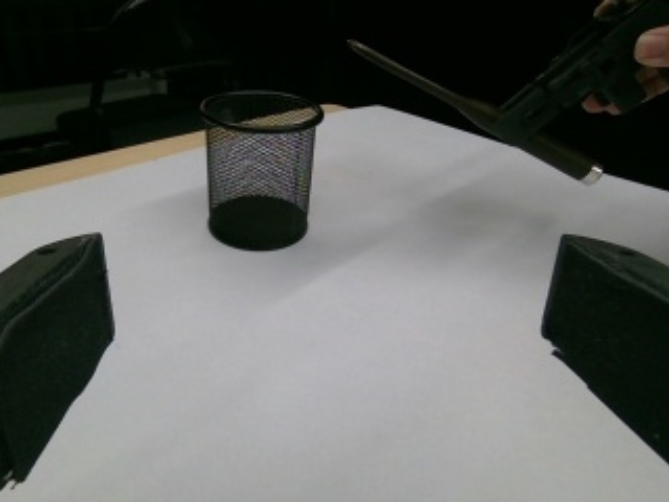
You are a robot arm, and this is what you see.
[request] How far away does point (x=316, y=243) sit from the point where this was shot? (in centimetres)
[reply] 36.7
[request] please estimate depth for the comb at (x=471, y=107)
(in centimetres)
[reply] 35.1
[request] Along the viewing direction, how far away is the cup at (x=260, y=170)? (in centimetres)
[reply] 31.2
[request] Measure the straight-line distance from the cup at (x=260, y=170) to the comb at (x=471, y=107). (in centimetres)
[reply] 16.8
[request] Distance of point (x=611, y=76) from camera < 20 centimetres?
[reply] No
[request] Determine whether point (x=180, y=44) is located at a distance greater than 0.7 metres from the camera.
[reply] Yes
